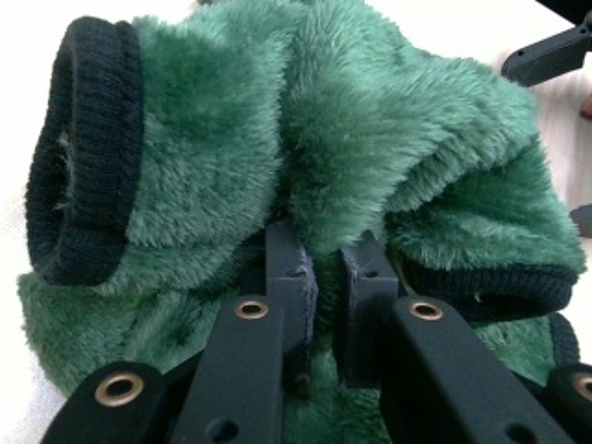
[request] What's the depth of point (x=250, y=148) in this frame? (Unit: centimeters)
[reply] 8.6 centimetres
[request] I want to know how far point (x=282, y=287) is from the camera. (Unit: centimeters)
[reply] 7.8 centimetres
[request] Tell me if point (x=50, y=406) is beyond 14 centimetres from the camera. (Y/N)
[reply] N
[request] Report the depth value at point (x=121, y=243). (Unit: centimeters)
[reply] 8.0 centimetres
